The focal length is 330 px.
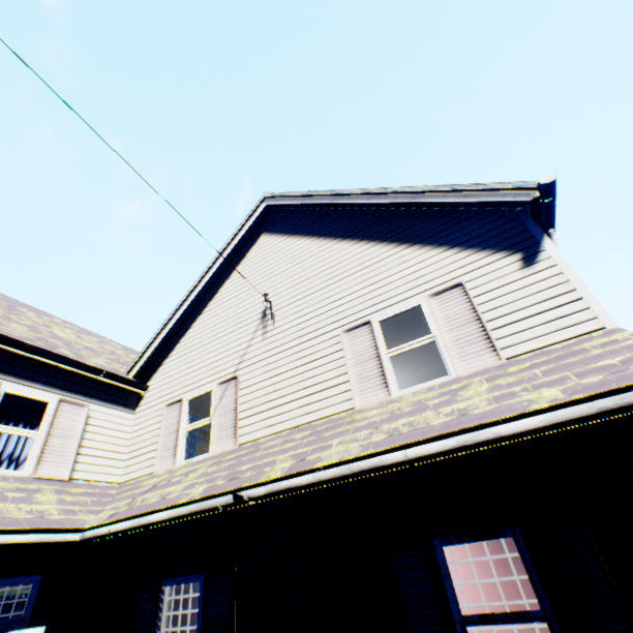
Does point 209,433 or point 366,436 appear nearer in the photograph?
point 366,436

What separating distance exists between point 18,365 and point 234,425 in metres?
4.77

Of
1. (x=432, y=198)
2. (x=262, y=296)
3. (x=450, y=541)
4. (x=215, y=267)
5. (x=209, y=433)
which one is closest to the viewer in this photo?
(x=450, y=541)

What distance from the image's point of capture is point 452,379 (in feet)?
16.6

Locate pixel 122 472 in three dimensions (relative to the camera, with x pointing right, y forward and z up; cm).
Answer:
(-468, 800, -375)

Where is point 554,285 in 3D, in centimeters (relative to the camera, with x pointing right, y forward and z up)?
(356, 495, 46)

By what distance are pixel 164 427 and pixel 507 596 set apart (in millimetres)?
8022

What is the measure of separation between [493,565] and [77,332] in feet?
46.1

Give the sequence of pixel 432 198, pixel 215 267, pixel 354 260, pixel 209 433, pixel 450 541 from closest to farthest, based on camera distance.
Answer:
pixel 450 541, pixel 432 198, pixel 354 260, pixel 215 267, pixel 209 433

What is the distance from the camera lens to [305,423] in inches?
238

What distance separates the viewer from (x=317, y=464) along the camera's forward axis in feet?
14.0

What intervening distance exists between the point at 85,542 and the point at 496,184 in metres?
9.39

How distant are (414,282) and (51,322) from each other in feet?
39.4

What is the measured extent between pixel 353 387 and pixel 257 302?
3.66 meters

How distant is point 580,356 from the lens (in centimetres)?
396

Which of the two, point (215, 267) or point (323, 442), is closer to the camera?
point (323, 442)

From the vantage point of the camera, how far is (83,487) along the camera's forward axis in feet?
22.9

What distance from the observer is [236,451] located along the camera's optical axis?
632 cm

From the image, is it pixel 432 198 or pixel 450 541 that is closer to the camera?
pixel 450 541

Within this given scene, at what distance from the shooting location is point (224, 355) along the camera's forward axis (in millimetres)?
8057

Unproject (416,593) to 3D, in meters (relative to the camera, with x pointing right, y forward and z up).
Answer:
(1.23, 4.12, -3.41)

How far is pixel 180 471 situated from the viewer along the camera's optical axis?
6.69 meters

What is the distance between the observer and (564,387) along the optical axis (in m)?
3.47
